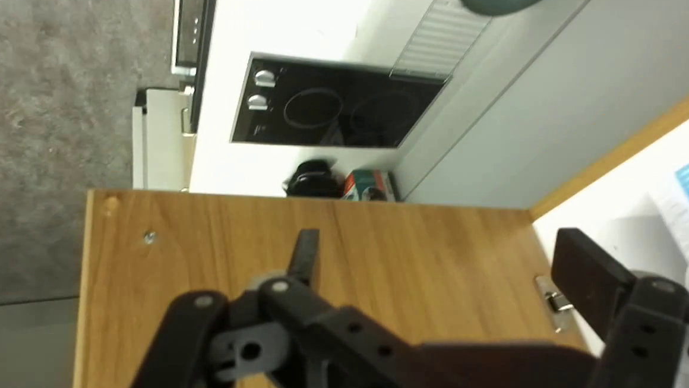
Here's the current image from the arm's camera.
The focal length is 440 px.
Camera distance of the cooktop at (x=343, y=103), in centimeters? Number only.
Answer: 111.8
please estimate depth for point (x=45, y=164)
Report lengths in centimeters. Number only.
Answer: 264.8
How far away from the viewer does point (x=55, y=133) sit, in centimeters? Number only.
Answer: 241.5
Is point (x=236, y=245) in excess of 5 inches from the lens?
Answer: yes
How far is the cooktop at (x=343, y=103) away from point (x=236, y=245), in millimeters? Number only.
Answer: 842
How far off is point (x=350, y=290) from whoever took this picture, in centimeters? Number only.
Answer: 35.1
